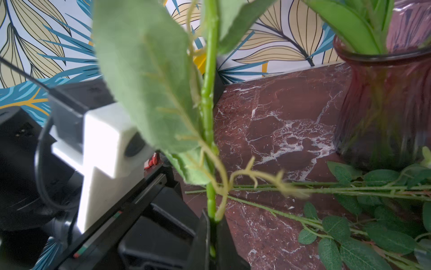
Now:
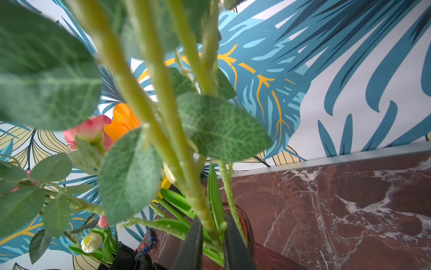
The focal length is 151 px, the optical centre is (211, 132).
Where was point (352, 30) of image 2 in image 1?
out of view
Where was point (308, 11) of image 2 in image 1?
out of view
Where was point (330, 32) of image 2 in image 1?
out of view
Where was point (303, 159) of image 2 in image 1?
hidden
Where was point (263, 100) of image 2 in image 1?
out of view
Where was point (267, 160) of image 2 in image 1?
[315, 57]
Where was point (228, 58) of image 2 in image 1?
out of view
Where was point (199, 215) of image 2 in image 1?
moved
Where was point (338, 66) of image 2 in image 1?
out of view
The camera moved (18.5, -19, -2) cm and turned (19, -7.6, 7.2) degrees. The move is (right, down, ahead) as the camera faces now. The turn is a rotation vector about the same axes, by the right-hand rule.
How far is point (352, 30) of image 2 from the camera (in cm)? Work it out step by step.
In image 1: out of view, so can't triangulate
Depth ≈ 24.0 cm
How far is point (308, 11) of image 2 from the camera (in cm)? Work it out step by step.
In image 1: out of view, so can't triangulate
Depth ≈ 24.8 cm
